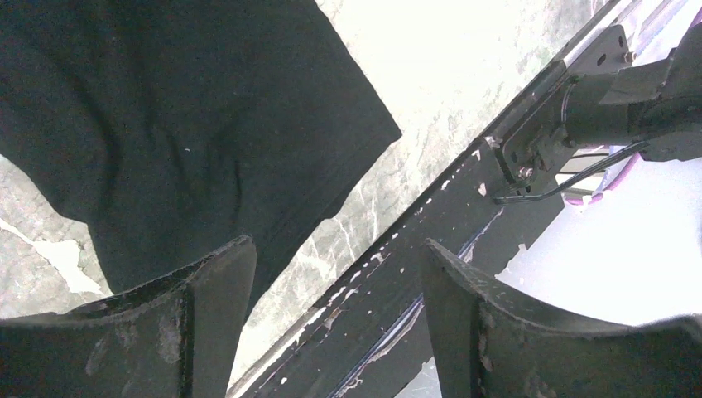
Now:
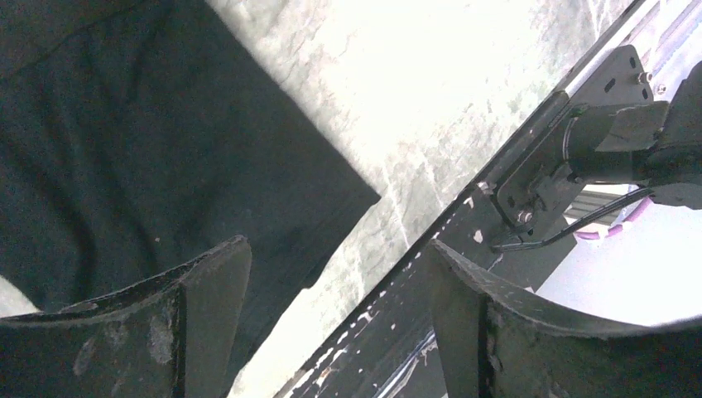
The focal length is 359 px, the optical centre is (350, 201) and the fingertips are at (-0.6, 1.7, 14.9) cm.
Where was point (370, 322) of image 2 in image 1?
[381, 263]
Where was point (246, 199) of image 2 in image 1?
[276, 119]
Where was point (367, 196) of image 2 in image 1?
[389, 132]
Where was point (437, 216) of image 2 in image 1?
[448, 165]
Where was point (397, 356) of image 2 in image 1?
[404, 301]
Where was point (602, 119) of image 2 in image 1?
[599, 84]
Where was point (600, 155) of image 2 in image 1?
[603, 109]
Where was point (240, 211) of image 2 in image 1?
[269, 130]
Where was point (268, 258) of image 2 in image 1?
[292, 182]
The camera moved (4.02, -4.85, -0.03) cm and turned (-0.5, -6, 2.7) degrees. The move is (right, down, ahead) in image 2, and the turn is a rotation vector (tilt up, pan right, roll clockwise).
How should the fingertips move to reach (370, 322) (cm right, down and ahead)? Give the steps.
Match in image 1: (381, 263)
Lens distortion: small
Without the rotation = (381, 263) rotated by (0.5, 6, -2.7) degrees = (422, 258)
Shift in y = 258 - 322 = -64 px
Pixels from centre = 258 - 201 = 57 px
Depth = (focal length * move down - pixels from centre * move ahead) / shift = (359 * (-4.85) - 57 * (-0.03)) / (-64) = (-1741.15 - (-1.71)) / (-64) = -1739.44 / (-64) = 27.2 cm
Right of the camera = (x - centre x) * depth / focal length = (370 - 350) * 27.2 / 359 = 1.5 cm
Down from the camera = (y - centre y) * depth / focal length = (322 - 201) * 27.2 / 359 = 9.2 cm
From the fingertips = (right, down, depth) - fingertips = (1.5, 9.2, 27.2) - (-0.6, 1.7, 14.9) = (2.1, 7.5, 12.3) cm
Between the fingers? no
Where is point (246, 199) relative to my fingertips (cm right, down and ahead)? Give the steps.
Match in image 1: (276, 119)
Lens distortion: small
Without the rotation = (276, 119) rotated by (0.5, 6, -2.7) degrees = (311, 120)
Shift in y = 120 - 199 = -79 px
Pixels from centre = 120 - 201 = -81 px
Depth = (focal length * move down - pixels from centre * move ahead) / shift = (359 * (-4.85) - (-81) * (-0.03)) / (-79) = (-1741.15 - 2.43) / (-79) = -1743.58 / (-79) = 22.1 cm
Right of the camera = (x - centre x) * depth / focal length = (246 - 350) * 22.1 / 359 = -6.4 cm
Down from the camera = (y - centre y) * depth / focal length = (199 - 201) * 22.1 / 359 = -0.1 cm
From the fingertips = (right, down, depth) - fingertips = (-6.4, -0.1, 22.1) - (-0.6, 1.7, 14.9) = (-5.8, -1.8, 7.2) cm
Between the fingers? no
